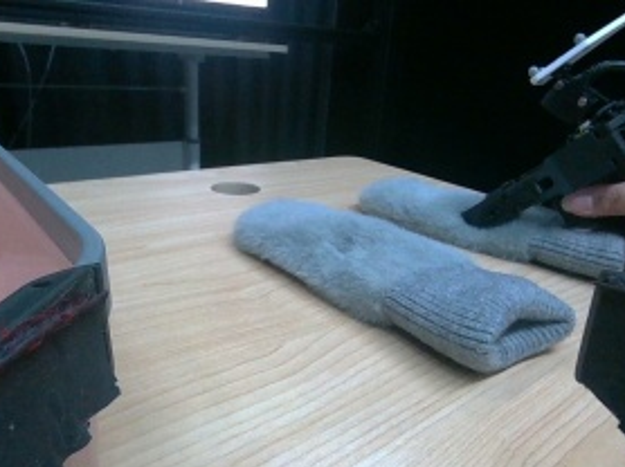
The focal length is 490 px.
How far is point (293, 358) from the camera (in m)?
0.233
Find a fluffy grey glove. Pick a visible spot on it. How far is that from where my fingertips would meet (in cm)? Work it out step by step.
Where the fingertips would meet: at (340, 302), depth ~ 11.4 cm
Fluffy grey glove: at (399, 279), depth ~ 26.4 cm
Forward = object depth - fingertip depth = 26.4 - 11.4 = 15.0 cm
Right of the fingertips ~ 4.4 cm
Down from the fingertips ~ -0.2 cm
Straight-line distance = sqrt(forward**2 + right**2 + down**2) = sqrt(15.0**2 + 4.4**2 + (-0.2)**2) = 15.6 cm
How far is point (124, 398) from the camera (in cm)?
19.8
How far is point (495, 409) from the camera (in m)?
0.208
